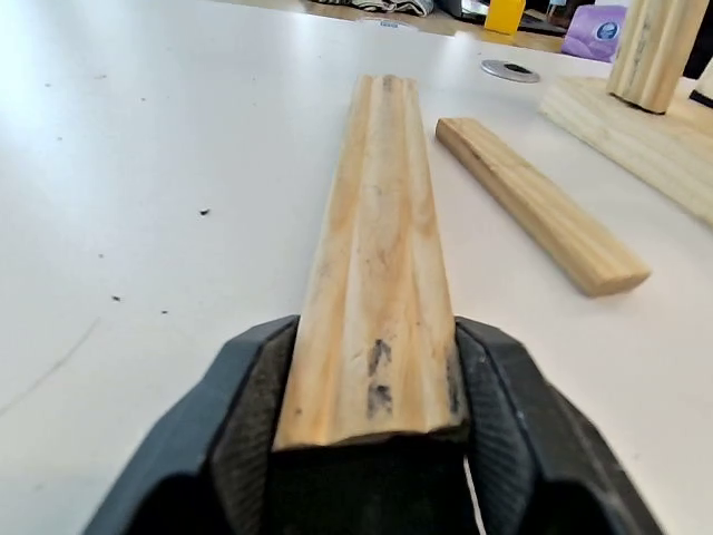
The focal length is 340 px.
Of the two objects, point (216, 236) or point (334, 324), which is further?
point (216, 236)

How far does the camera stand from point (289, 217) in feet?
0.447

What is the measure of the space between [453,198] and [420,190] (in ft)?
0.136

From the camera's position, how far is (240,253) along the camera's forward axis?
11.9 centimetres

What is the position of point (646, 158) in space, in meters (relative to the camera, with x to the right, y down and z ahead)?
(0.170, -0.082, 0.204)

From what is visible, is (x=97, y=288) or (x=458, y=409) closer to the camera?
(x=458, y=409)

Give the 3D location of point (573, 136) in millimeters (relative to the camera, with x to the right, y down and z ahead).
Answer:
(148, -113, 244)

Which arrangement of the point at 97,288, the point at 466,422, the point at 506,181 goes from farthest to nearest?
the point at 506,181 > the point at 97,288 > the point at 466,422

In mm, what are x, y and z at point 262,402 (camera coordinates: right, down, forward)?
(-22, 23, 70)

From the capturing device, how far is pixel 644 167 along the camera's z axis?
0.673 ft

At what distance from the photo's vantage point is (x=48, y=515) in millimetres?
65

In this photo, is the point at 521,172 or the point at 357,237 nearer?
the point at 357,237

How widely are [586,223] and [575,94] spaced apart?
15.4cm

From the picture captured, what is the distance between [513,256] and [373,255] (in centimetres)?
6.8

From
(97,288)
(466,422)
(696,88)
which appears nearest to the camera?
(466,422)

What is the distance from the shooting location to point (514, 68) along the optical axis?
0.345 meters

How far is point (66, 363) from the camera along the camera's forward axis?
0.278ft

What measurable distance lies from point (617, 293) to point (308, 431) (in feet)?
0.417

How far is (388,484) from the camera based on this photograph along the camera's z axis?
7.2 centimetres

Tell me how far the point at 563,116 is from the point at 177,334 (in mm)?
286

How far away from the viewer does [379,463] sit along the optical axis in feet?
0.242

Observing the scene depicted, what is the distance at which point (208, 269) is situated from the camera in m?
0.112

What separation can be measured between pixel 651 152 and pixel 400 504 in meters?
0.246
